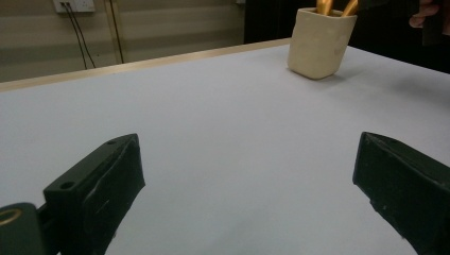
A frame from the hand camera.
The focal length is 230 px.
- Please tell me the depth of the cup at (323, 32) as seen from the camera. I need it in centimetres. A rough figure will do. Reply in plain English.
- Along the camera's viewing axis, the cup at (323, 32) is 38 centimeters out.
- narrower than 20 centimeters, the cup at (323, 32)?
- Yes.
